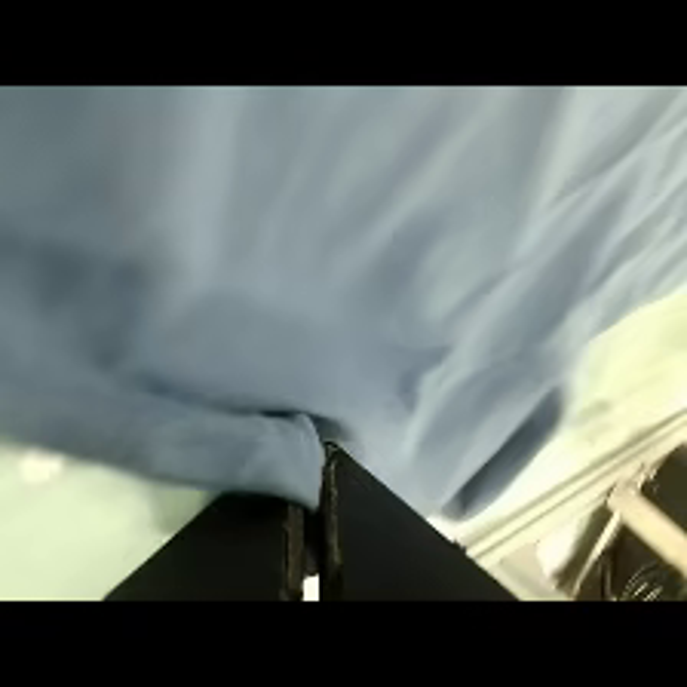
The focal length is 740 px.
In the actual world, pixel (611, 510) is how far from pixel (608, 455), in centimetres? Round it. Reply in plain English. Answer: roughly 8 cm
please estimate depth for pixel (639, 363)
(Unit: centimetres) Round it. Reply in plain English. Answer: The depth is 45 cm.
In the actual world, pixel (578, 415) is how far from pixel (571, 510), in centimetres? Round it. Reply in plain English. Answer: Somewhere around 12 cm.
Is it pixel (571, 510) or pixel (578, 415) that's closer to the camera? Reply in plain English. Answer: Pixel (578, 415) is in front.
